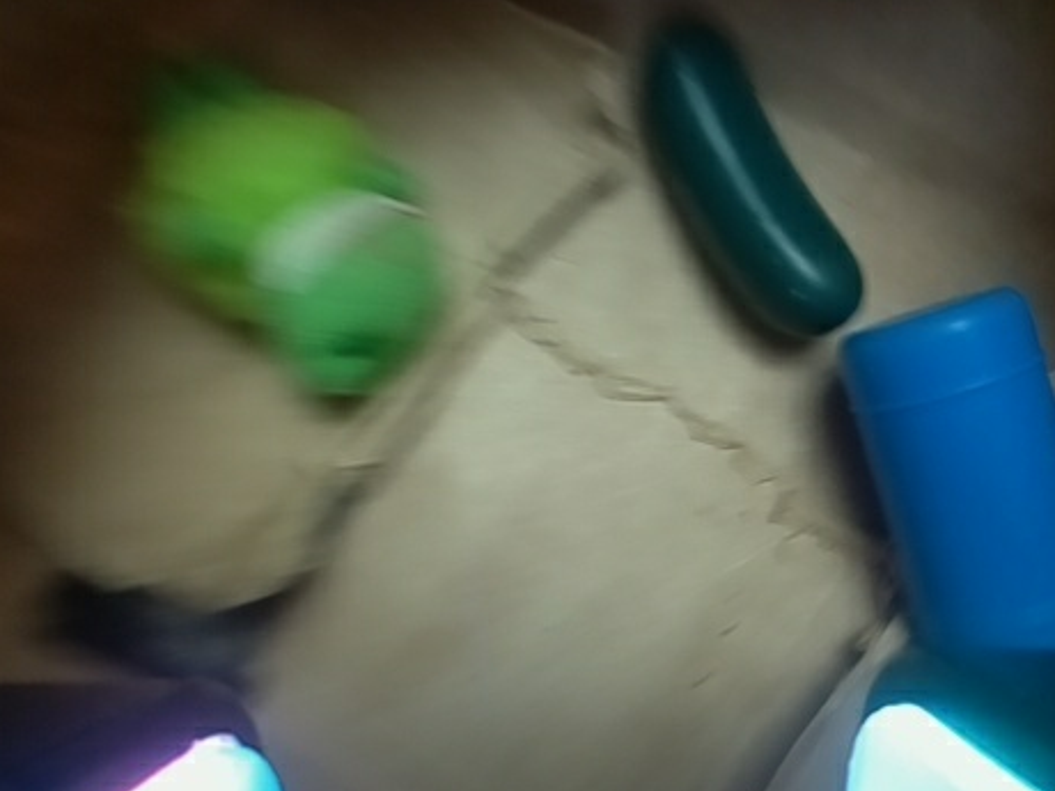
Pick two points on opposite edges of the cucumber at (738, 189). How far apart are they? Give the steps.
True size ≈ 7.2 cm
Endpoints: (652, 37), (822, 336)
Size in pixels = sqrt((822 - 652)^2 + (336 - 37)^2) = 344 px
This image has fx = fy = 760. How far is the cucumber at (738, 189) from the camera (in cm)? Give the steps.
Distance = focal length * true size / size in pixels = 760 * 7.2 / 344 = 15.9 cm
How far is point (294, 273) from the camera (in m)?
0.135
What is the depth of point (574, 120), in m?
0.167
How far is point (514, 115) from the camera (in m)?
0.168
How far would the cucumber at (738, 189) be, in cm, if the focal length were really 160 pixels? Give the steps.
Distance = focal length * true size / size in pixels = 160 * 7.2 / 344 = 3.3 cm
